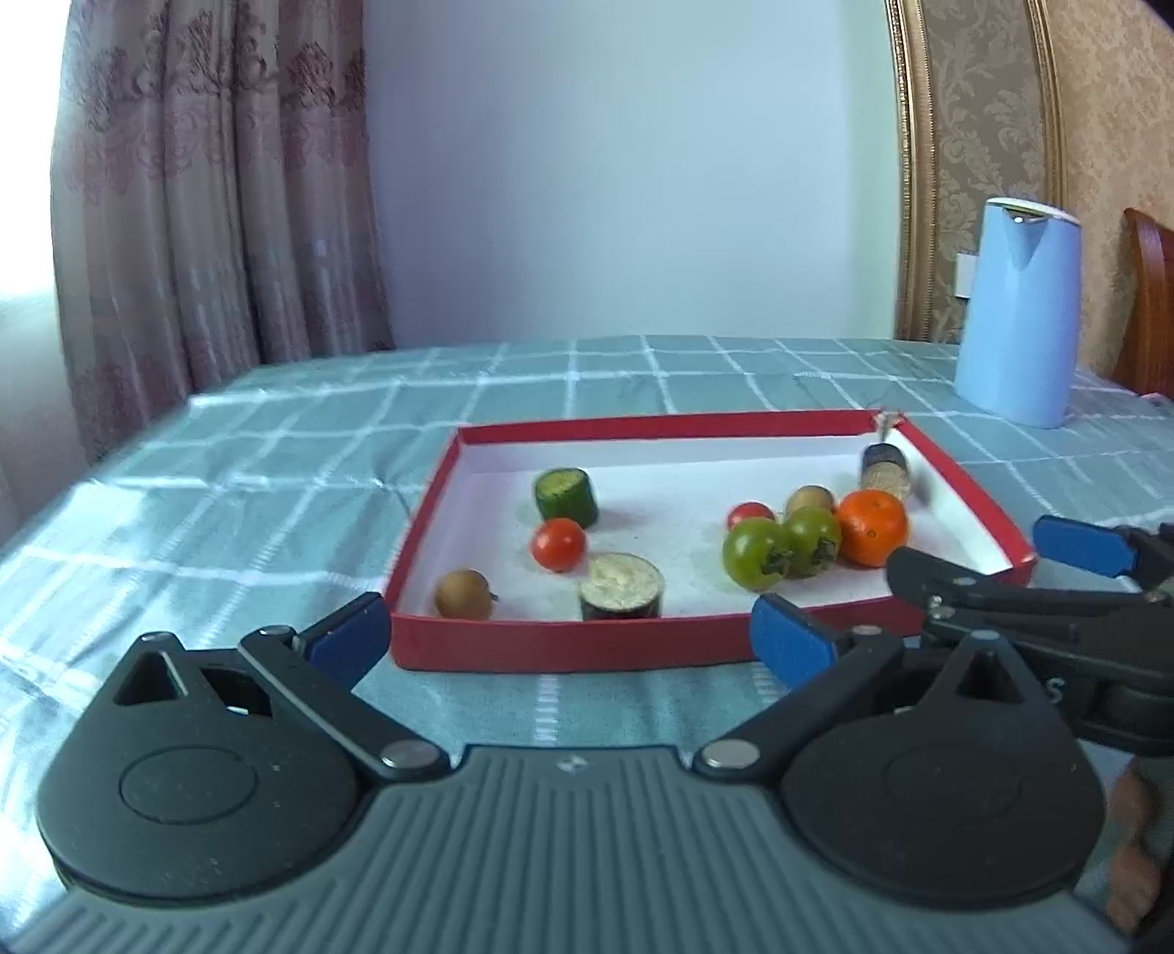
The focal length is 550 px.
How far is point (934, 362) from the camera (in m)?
0.602
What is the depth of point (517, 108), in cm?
104.0
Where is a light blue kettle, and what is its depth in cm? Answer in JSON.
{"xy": [1017, 356], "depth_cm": 41.3}
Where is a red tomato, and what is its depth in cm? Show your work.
Pixel: (560, 541)
Opposite edges: (544, 566), (574, 521)
Apparent size = sqrt((574 - 544)^2 + (566 - 521)^2) = 54 px
Real size ≈ 2.7 cm
Distance from the camera = focal length * real size / apparent size = 550 * 2.7 / 54 = 27.5 cm
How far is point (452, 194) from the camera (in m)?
1.171
